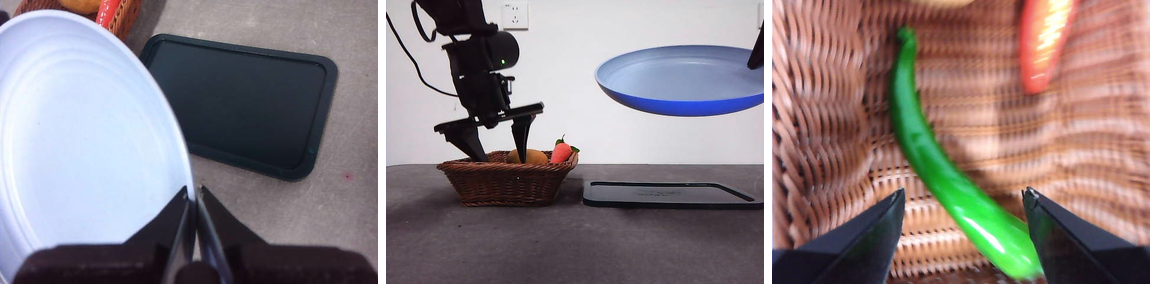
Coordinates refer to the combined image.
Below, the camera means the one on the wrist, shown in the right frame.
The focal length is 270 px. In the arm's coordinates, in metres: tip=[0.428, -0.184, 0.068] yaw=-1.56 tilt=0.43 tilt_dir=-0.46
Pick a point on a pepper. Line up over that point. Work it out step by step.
Pepper: at (942, 178)
Going straight down, the gripper lands at: (958, 190)
Error right in the picture ≈ -0.008 m
Error up in the picture ≈ 0.007 m
Picture right, in the arm's axes = (cos(yaw), sin(yaw)) = (cos(-1.56), sin(-1.56)) = (0.011, -1.000)
Picture up, in the arm's axes = (-sin(yaw), cos(yaw)) = (1.000, 0.011)
Move = error right × picture right + error up × picture up = -0.008 × (0.011, -1.000) + 0.007 × (1.000, 0.011) = (0.007, 0.008) m
Target = tip + move = (0.428, -0.184) + (0.007, 0.008) = (0.435, -0.176) m
Length of the move = √(0.007² + 0.008²) = 0.011 m
Lined up before moving (within 0.02 m)? 0.011 < 0.02, so yes
